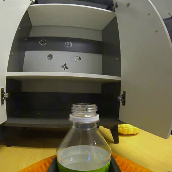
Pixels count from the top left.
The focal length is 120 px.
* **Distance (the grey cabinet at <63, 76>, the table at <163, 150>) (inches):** 21.6
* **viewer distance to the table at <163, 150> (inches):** 13.4
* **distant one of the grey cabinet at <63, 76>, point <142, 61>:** grey cabinet at <63, 76>
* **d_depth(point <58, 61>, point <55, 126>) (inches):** 12.2
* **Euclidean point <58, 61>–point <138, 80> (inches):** 19.8
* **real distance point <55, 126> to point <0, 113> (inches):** 8.1
